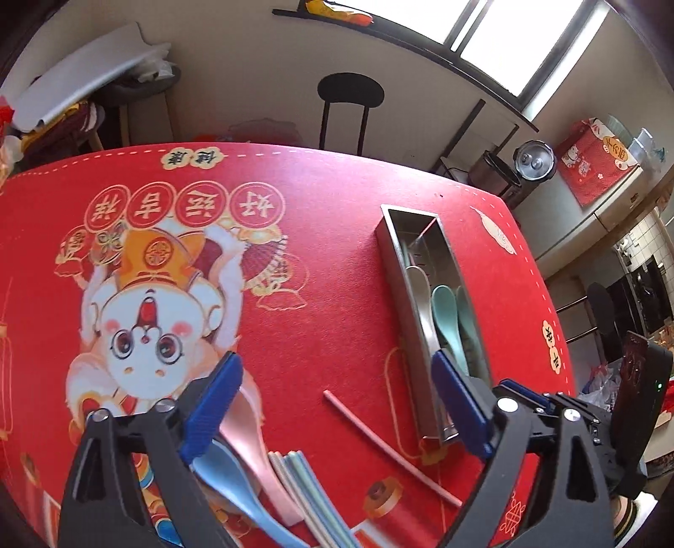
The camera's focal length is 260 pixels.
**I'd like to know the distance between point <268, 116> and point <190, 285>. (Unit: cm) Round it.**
99 cm.

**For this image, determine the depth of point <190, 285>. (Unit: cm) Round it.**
23 cm.

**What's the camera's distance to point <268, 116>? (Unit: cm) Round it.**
92 cm.

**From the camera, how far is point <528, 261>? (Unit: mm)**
466 mm.

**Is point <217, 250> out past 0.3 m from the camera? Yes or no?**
No.

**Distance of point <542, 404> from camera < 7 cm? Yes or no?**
No.

